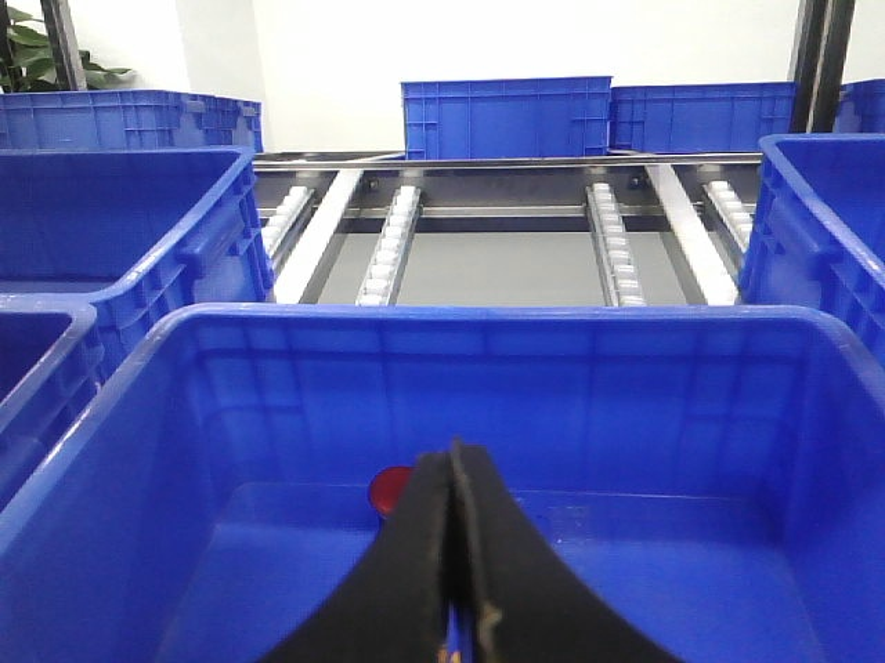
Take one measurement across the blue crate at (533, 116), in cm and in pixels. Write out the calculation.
True span ≈ 37.7 cm
Opposite edges: (406, 122), (608, 115)
Span in pixels = √((608 − 406)² + (122 − 115)²) = 202 px
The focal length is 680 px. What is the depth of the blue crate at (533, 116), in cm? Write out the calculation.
Distance from the camera = focal length × true span / span in pixels = 680 × 37.7 / 202 = 126.9 cm
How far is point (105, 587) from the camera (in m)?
0.36
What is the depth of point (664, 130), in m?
1.52
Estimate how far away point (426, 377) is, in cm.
45.1
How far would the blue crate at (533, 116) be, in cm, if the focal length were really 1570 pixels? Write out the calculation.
Distance from the camera = focal length × true span / span in pixels = 1570 × 37.7 / 202 = 293.0 cm
